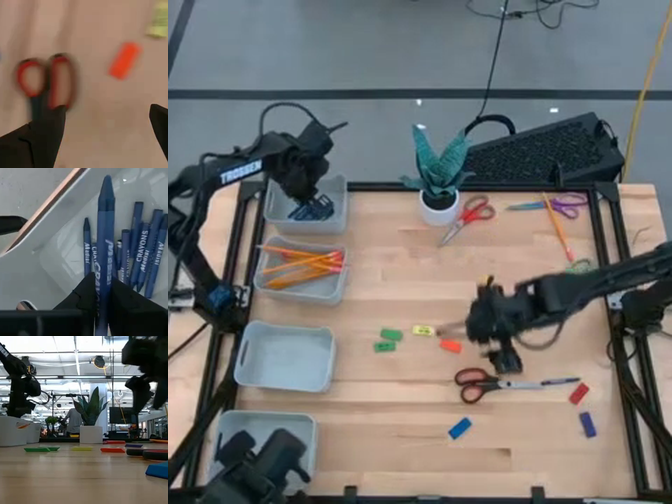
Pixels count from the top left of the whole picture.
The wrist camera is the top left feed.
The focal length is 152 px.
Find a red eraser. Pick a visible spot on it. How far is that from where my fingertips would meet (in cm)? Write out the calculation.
Where the fingertips would meet: pixel (107, 110), depth ~ 10.9 cm
Red eraser: pixel (124, 60), depth ~ 18.7 cm
Forward = object depth - fingertip depth = 18.7 - 10.9 = 7.8 cm
Right of the fingertips ~ 2.9 cm
Down from the fingertips ~ -4.9 cm
Distance = sqrt(forward**2 + right**2 + down**2) = sqrt(7.8**2 + 2.9**2 + (-4.9)**2) = 9.7 cm
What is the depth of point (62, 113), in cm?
9.6
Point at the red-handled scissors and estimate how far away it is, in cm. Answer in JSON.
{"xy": [47, 86], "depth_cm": 18.6}
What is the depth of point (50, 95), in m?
0.18
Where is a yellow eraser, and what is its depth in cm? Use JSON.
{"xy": [162, 18], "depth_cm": 19.1}
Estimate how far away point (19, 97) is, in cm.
18.7
